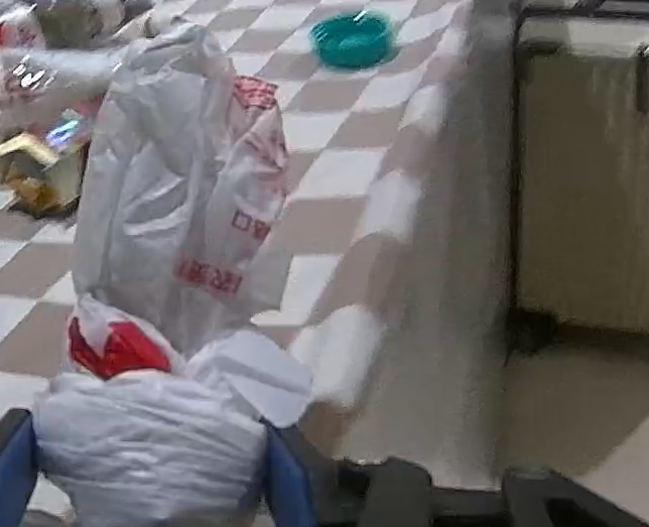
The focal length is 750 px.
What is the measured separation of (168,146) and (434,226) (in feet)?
0.739

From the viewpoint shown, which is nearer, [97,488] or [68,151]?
[97,488]

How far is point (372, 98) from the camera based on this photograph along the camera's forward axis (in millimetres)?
399

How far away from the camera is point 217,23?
0.533 meters

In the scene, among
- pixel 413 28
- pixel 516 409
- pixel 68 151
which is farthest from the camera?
pixel 516 409

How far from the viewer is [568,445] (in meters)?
1.089

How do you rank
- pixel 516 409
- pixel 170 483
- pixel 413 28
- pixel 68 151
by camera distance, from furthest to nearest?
pixel 516 409, pixel 413 28, pixel 68 151, pixel 170 483

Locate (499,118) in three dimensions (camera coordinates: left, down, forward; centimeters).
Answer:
(-18.0, -14.2, 73.6)

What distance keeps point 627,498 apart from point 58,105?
37.44 inches

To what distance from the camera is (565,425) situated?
111.9 centimetres

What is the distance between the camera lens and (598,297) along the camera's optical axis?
3.789 feet

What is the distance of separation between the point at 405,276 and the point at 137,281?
0.157 meters

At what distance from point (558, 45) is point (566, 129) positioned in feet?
0.389

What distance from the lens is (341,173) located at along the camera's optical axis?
34.4 cm

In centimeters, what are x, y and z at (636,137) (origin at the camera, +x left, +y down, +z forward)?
(-43.5, -16.4, 96.0)

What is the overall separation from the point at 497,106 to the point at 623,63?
0.995 ft

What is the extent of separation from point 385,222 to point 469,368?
0.329 meters

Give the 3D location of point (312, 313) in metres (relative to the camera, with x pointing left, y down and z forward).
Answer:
(0.004, 0.018, 0.272)

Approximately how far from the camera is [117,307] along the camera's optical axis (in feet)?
0.471

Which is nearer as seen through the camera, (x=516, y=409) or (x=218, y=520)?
(x=218, y=520)

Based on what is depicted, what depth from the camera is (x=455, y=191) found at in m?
0.416

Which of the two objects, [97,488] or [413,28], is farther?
[413,28]

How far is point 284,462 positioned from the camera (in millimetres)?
117
